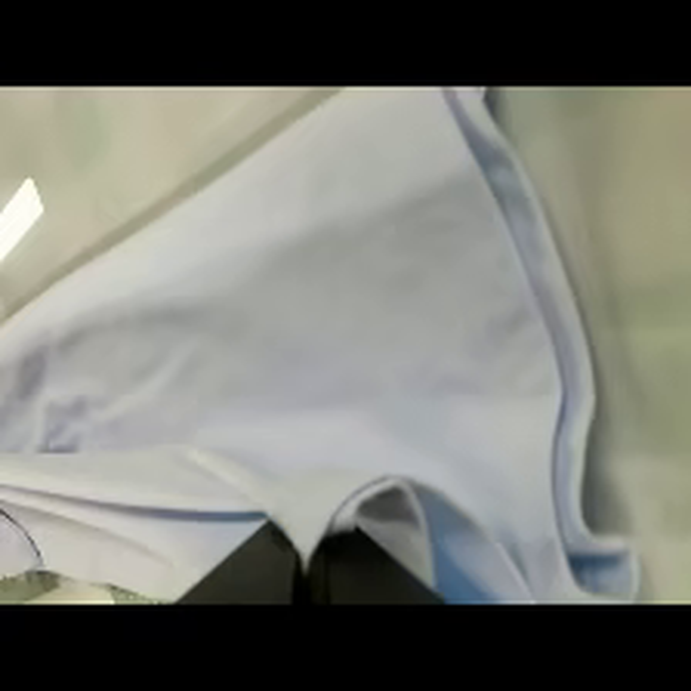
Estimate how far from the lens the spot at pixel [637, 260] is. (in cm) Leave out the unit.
16.0
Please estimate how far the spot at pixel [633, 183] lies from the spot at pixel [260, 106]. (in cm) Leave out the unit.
12.3
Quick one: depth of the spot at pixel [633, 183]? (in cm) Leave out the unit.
15.5
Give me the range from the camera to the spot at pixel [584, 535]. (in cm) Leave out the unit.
18.9
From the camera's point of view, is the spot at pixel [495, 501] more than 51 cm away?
No
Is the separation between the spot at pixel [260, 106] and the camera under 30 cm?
Yes
